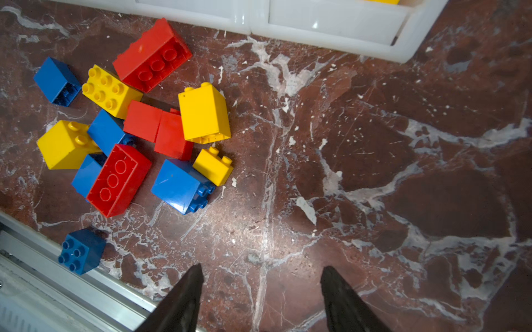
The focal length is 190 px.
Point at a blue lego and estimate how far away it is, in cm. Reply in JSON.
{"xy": [181, 187], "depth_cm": 16.3}
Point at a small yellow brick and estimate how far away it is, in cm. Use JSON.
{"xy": [215, 167], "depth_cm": 17.4}
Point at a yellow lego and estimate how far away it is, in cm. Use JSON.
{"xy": [202, 103], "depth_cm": 15.9}
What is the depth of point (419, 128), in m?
0.16
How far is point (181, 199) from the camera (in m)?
0.16
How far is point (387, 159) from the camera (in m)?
0.16
